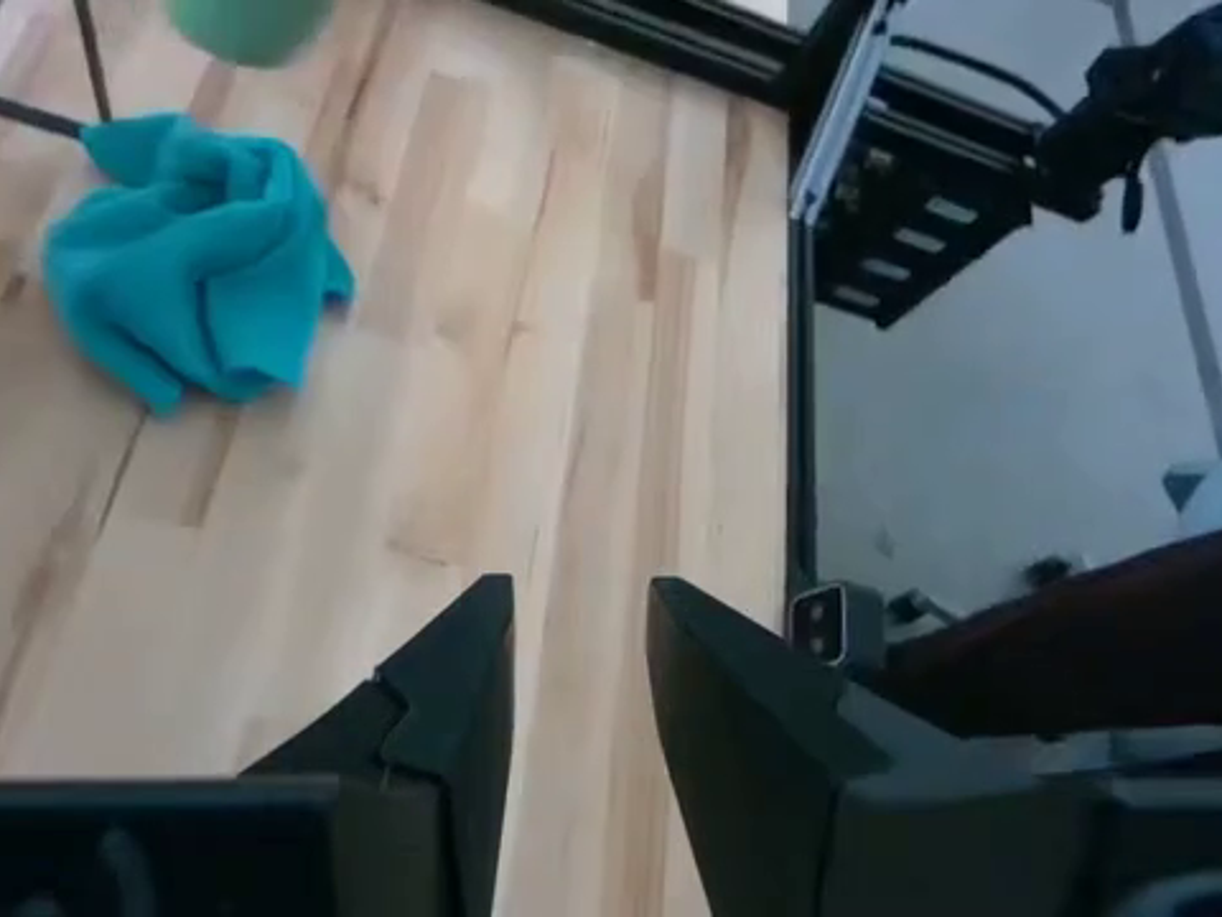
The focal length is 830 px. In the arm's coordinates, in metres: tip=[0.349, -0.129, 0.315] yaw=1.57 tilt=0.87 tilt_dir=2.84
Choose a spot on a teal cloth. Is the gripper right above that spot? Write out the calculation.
Teal cloth: pixel (199, 255)
Spot straight below the gripper: (312, 806)
Offset right in the picture ≈ -0.086 m
Offset up in the picture ≈ 0.241 m
Picture right, in the arm's axes = (cos(yaw), sin(yaw)) = (cos(1.57), sin(1.57)) = (0.001, 1.000)
Picture up, in the arm's axes = (-sin(yaw), cos(yaw)) = (-1.000, 0.001)
Move = offset right * picture right + offset up * picture up = -0.086 * (0.001, 1.000) + 0.241 * (-1.000, 0.001) = (-0.241, -0.086) m
Goal = tip + move = (0.349, -0.129) + (-0.241, -0.086) = (0.108, -0.215) m
Distance to move = sqrt((-0.241)^2 + (-0.086)^2) = 0.256 m
Lined up (within 0.02 m)? 0.256 >= 0.02, so no
